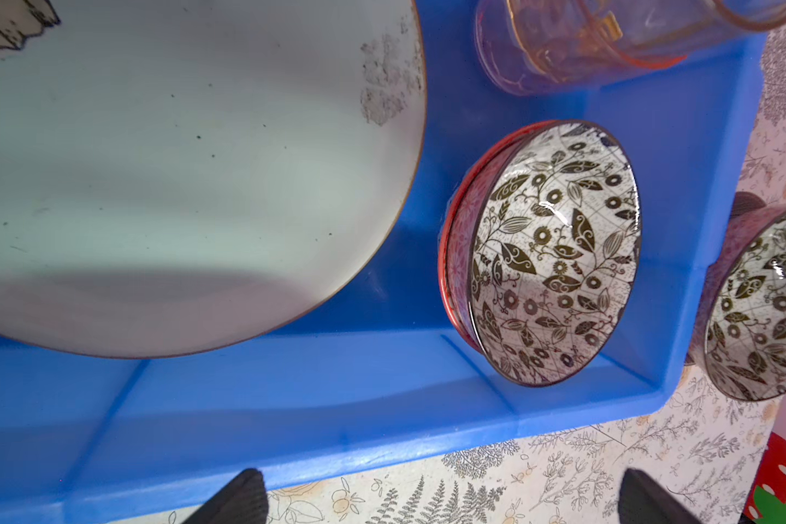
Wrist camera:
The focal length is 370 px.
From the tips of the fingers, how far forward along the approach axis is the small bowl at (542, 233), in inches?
6.0 inches
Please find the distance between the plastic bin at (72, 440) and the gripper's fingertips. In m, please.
0.119 metres
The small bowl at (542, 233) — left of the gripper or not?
no
